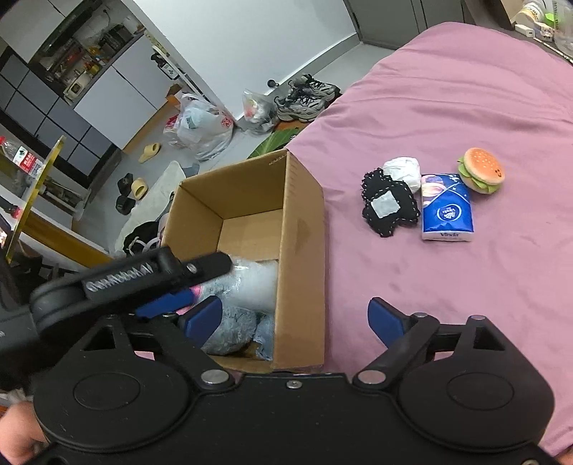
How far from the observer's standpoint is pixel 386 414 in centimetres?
4.4

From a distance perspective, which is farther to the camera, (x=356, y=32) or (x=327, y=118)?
(x=356, y=32)

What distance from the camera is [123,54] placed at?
1.36m

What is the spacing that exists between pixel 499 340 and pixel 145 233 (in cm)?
121.1

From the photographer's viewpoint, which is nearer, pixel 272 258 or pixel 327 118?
pixel 272 258

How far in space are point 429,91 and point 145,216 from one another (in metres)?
1.42

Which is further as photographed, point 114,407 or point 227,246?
point 227,246

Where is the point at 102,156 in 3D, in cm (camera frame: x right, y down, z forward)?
(-195.3, -80.8, 210.9)

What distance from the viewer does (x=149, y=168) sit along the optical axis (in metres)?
1.57

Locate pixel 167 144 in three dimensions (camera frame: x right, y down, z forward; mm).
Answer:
(-862, -616, 1581)

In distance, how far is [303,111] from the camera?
1.03m

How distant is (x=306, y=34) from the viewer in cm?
107.5

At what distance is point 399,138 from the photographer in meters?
0.30

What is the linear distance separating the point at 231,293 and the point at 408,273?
170 mm

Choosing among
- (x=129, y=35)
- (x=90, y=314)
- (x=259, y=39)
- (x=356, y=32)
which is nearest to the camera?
(x=90, y=314)

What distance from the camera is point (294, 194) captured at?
23.4 centimetres

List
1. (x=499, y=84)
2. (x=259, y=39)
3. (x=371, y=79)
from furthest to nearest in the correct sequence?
(x=259, y=39) > (x=371, y=79) > (x=499, y=84)

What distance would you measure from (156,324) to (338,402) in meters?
0.07

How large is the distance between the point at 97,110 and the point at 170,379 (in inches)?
92.95

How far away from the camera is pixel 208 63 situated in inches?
37.31

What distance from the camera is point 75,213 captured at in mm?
1974

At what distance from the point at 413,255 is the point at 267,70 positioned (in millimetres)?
1228

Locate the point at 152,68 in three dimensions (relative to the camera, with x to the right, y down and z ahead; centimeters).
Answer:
(-113.8, -132.8, 158.7)
